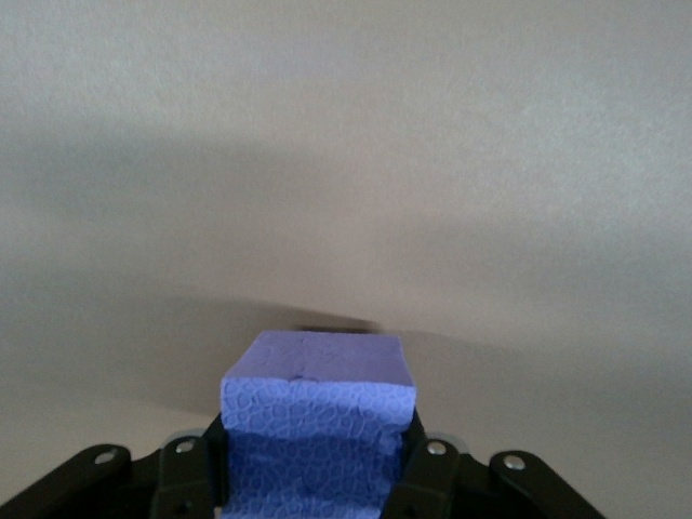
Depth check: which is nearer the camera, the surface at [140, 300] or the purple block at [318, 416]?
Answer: the purple block at [318, 416]
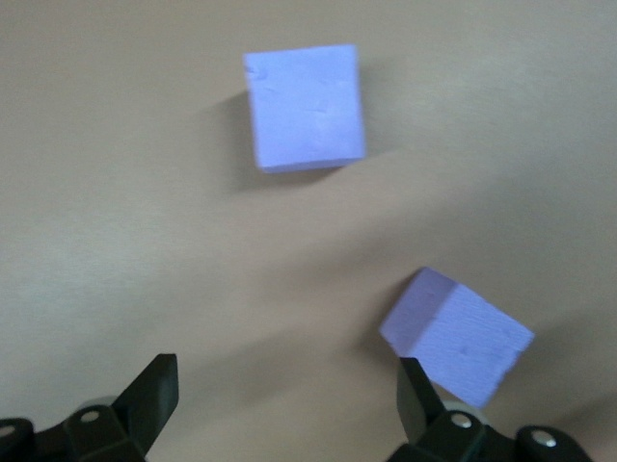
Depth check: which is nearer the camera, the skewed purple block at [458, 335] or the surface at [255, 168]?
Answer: the skewed purple block at [458, 335]
